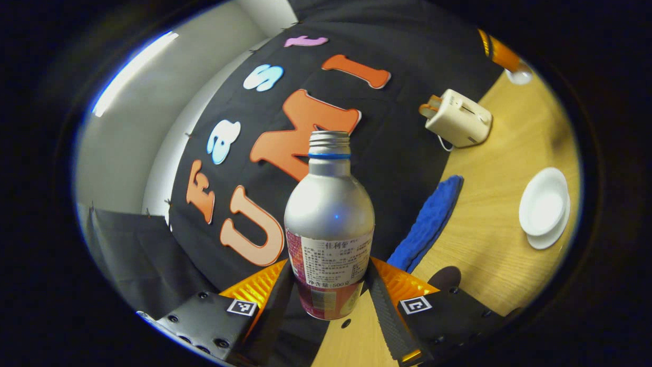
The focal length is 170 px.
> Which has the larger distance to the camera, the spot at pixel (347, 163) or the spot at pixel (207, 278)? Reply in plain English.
The spot at pixel (207, 278) is the farther one.
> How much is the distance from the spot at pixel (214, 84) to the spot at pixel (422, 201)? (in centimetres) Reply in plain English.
approx 183.5cm
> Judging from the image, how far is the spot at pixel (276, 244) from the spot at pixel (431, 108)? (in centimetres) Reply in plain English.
I'd say 71.4cm.
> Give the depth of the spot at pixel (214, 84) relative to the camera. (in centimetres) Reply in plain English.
The depth is 103.9cm.
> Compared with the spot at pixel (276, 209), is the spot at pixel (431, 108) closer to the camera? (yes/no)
Yes.
